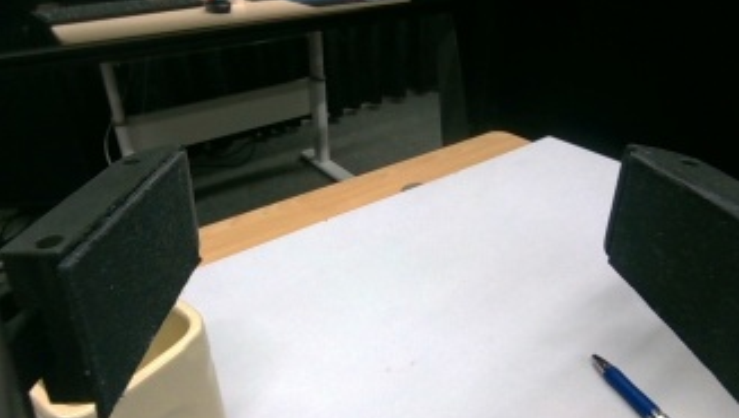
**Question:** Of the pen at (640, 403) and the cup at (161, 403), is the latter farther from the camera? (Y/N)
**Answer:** N

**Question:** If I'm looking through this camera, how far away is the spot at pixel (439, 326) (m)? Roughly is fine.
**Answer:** 0.41 meters

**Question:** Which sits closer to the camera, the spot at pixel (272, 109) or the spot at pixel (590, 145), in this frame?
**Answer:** The spot at pixel (590, 145)

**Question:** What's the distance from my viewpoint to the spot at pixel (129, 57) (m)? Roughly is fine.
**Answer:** 1.05 meters

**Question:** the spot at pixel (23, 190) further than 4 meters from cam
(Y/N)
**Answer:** N

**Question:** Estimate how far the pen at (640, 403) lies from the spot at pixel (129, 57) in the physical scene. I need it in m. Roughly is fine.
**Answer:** 1.11 meters

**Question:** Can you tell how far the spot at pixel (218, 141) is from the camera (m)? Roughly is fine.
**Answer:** 2.29 meters

